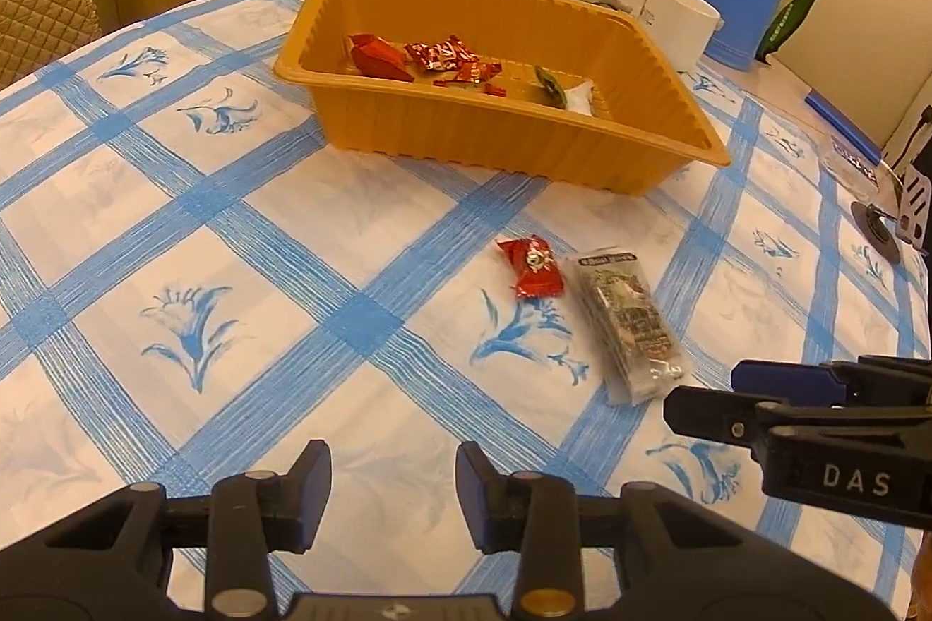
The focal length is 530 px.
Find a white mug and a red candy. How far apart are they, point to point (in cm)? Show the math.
White mug: at (680, 22), depth ≈ 42.0 cm
Red candy: at (532, 257), depth ≈ 25.9 cm
Gap in the image plane ≈ 35.9 cm
Depth gap = 42.0 - 25.9 = 16.1 cm
Distance = √(gap in the image plane² + depth gap²) = √(35.9² + 16.1²) = 39.3 cm
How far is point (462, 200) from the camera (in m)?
0.30
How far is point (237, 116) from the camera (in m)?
0.33
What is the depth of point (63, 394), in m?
0.21
